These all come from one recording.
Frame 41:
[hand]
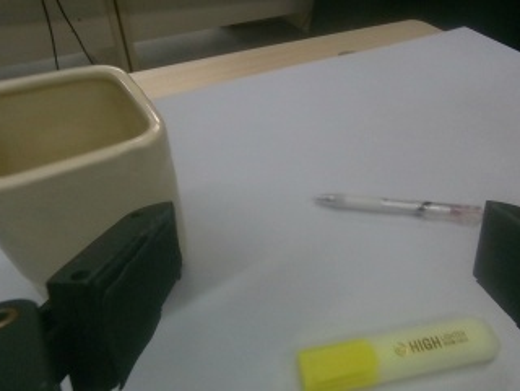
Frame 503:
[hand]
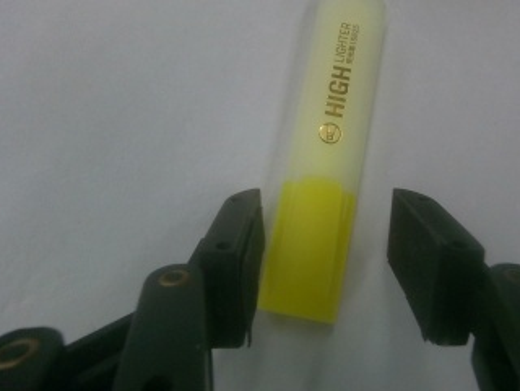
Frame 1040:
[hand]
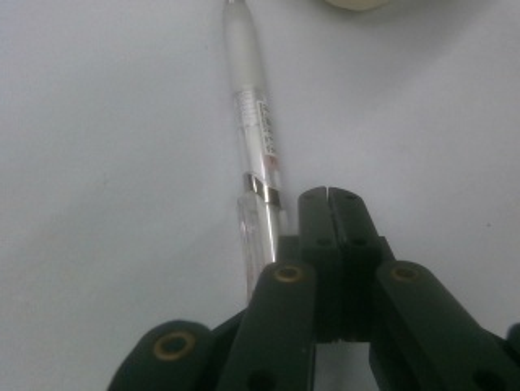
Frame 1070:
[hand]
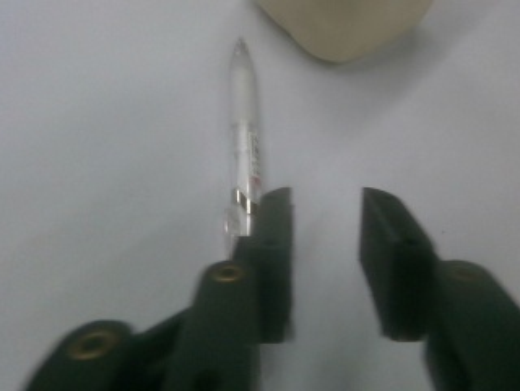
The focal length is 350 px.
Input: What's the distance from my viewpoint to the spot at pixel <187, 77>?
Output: ~168 mm
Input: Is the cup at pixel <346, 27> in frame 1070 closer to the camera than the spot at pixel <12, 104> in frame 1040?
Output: nope
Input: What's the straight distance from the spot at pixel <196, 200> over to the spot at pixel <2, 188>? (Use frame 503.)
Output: ~66 mm
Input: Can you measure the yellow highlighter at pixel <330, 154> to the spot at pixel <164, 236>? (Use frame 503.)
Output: ~63 mm
